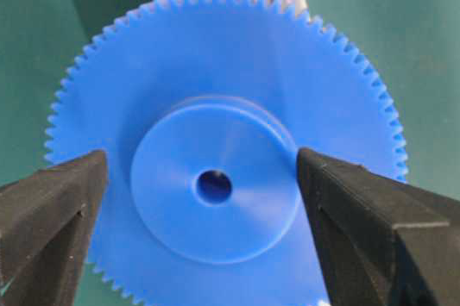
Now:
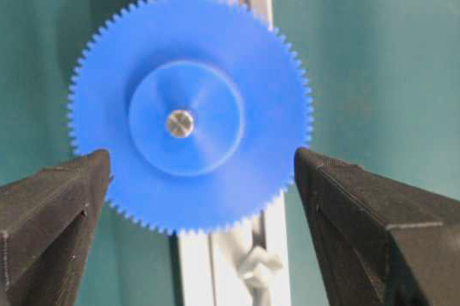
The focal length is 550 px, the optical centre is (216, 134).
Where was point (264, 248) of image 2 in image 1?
hidden
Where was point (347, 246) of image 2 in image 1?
on the gripper
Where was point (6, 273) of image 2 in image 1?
on the gripper
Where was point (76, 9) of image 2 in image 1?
[62, 22]
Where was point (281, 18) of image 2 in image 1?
out of view
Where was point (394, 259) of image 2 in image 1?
on the gripper
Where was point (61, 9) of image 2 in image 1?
[45, 25]
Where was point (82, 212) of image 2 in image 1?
on the gripper
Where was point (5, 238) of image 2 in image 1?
on the gripper
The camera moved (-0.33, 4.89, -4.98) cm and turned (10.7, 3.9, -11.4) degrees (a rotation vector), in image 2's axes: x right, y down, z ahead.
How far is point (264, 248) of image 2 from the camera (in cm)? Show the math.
Match in image 1: hidden, so can't triangulate
Depth ~ 28.7 cm
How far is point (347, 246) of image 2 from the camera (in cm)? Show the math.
Match in image 1: it moves with the camera, so can't triangulate
Depth ~ 13.5 cm
